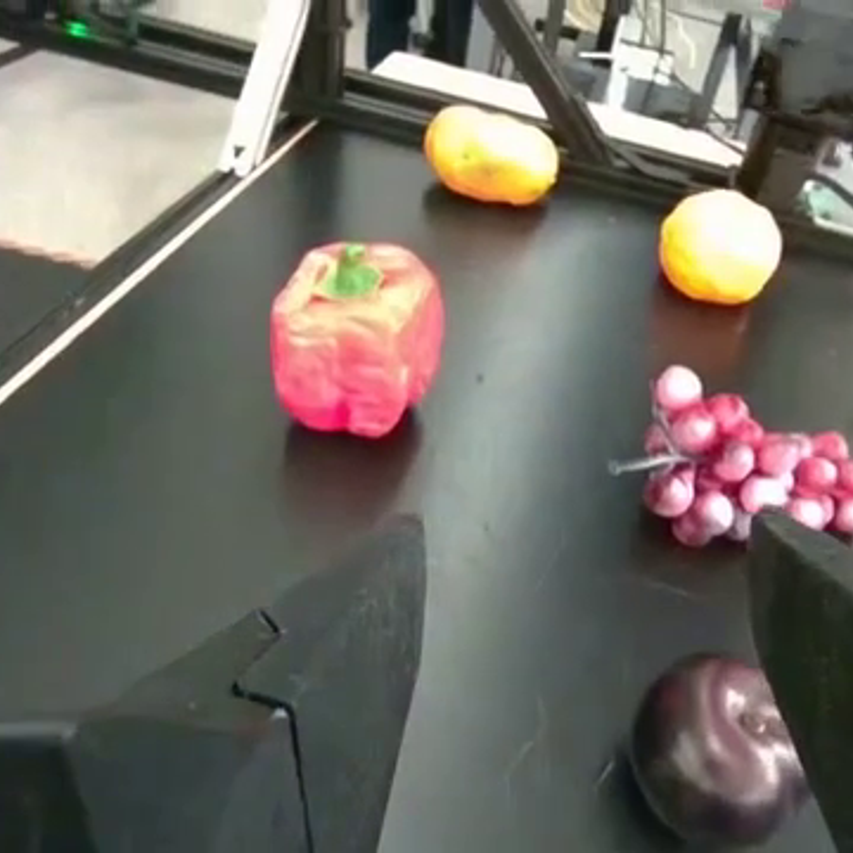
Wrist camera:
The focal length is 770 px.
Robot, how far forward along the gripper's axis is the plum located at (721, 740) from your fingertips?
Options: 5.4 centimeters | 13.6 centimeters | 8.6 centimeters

8.6 centimeters

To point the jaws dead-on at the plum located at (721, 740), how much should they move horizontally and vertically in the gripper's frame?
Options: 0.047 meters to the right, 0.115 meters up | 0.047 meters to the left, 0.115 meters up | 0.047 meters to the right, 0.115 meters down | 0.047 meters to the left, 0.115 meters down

0.047 meters to the right, 0.115 meters down

